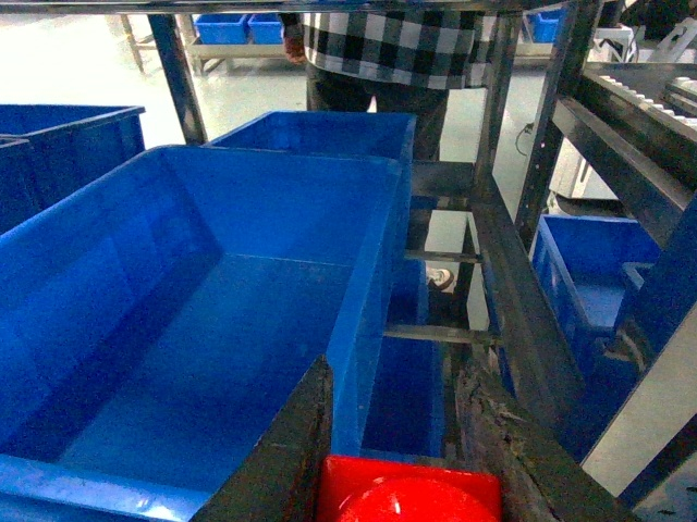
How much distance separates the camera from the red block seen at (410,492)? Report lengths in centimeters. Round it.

7

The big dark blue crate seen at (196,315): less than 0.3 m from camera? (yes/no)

No

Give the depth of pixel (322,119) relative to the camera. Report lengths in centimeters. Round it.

96

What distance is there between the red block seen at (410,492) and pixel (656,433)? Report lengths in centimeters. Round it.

25

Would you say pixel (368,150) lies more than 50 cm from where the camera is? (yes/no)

Yes

